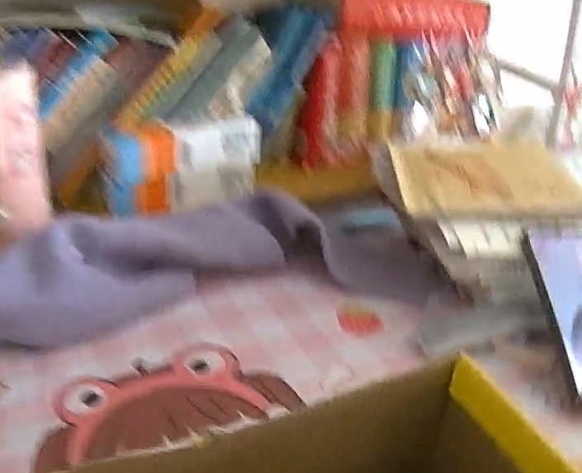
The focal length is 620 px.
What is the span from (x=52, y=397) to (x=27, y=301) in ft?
0.25

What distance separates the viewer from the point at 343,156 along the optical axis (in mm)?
723

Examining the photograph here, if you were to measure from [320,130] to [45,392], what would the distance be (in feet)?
1.36

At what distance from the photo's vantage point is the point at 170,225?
527 mm

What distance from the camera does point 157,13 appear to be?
605 millimetres

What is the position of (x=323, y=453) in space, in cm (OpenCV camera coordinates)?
(1.6, 10.4, 28.4)

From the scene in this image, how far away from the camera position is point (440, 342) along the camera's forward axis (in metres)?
0.48

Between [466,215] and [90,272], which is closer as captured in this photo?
[90,272]

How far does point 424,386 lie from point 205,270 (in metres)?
0.29

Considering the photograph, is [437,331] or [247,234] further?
[247,234]

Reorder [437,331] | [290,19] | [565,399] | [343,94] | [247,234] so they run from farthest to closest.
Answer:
[343,94] > [290,19] > [247,234] > [437,331] > [565,399]

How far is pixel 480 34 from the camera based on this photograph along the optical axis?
729 mm

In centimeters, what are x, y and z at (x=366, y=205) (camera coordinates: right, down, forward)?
(8.3, -3.5, 67.6)

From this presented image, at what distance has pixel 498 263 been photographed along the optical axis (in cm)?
50.1

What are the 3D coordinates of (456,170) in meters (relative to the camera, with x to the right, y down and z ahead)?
(0.157, -0.067, 0.576)

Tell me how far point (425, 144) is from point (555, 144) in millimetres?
206

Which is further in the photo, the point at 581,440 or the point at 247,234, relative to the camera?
the point at 247,234

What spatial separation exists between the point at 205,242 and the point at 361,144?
0.29 metres

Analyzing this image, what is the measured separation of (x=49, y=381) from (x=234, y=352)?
145 millimetres

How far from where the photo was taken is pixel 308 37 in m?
0.65

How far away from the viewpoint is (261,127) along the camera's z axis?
2.151 ft

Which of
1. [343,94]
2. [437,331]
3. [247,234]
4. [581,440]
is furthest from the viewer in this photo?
[343,94]

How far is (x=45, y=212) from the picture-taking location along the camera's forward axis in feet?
1.76
